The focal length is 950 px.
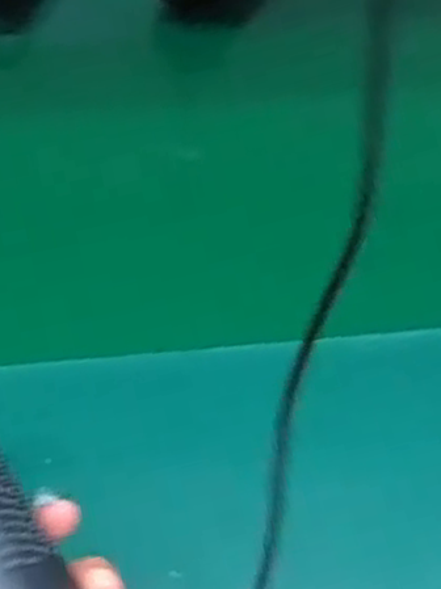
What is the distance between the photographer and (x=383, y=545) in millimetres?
429

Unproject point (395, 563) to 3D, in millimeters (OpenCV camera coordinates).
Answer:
(75, 115, 427)

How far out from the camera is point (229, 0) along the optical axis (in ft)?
2.109

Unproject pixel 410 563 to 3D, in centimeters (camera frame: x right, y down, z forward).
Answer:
(8.2, 11.6, 42.8)

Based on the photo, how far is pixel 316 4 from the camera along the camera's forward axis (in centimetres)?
72.8

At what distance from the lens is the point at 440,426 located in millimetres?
453

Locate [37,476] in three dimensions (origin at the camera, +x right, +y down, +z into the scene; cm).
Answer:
(-8.4, 8.3, 43.8)

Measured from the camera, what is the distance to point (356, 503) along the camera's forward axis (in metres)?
0.431

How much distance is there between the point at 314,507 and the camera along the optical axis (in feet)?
1.407

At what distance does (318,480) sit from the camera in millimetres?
431

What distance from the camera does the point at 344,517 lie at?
1.411 ft

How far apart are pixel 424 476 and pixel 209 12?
356mm

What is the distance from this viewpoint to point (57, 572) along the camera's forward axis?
0.969ft
